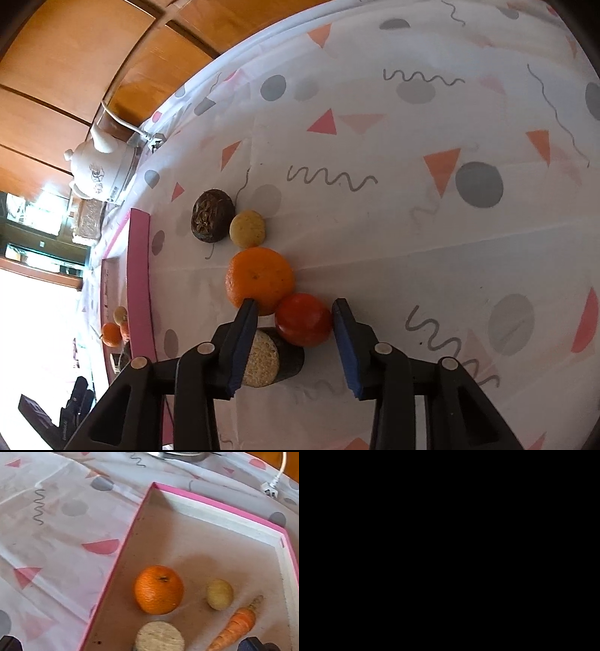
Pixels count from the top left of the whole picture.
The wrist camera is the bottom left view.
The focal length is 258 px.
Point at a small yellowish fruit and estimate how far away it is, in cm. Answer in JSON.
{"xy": [219, 594], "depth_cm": 21.0}
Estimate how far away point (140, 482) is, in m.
0.347
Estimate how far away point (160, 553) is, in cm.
25.9
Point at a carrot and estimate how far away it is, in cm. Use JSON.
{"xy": [232, 627], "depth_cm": 19.6}
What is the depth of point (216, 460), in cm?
46.7
